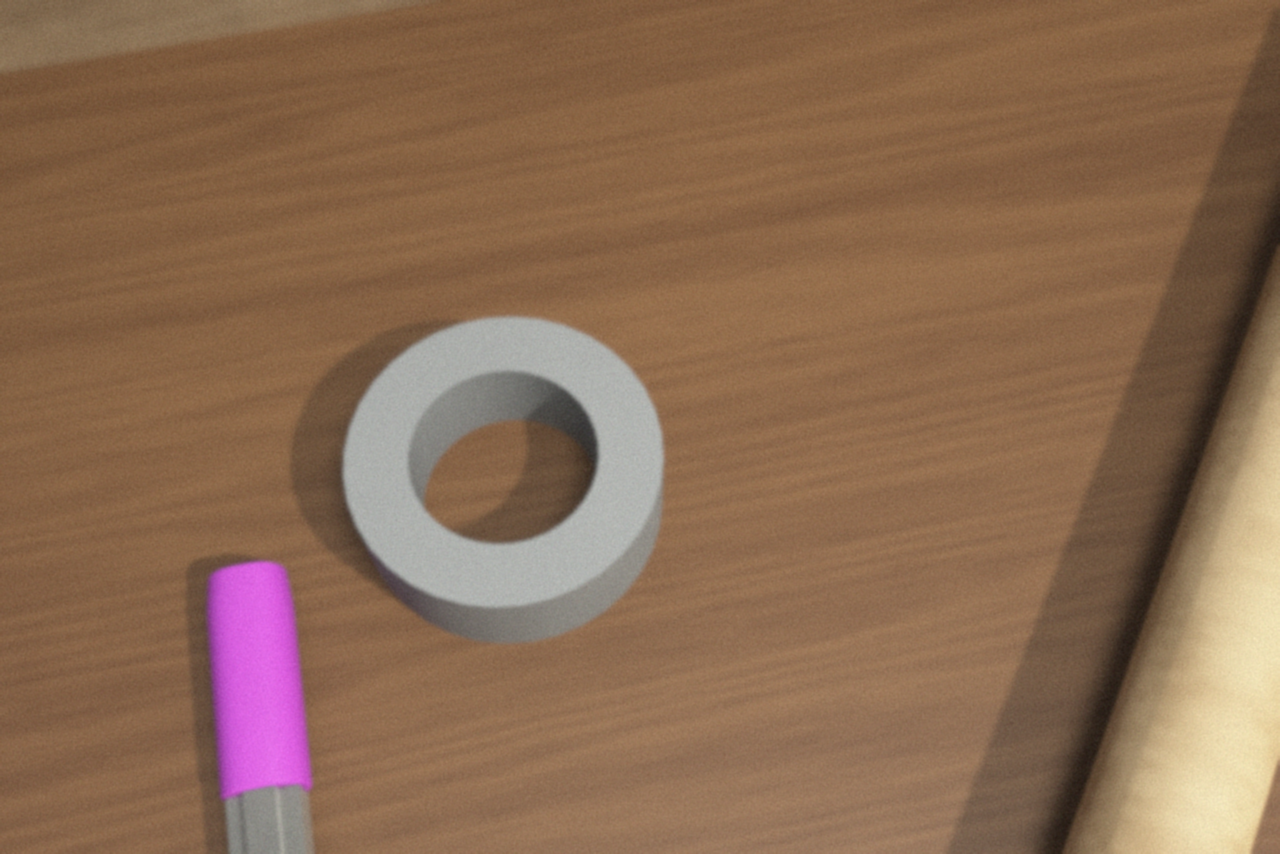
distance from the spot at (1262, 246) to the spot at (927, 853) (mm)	137
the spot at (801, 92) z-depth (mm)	299
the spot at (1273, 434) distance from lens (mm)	237
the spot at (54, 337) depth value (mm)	274
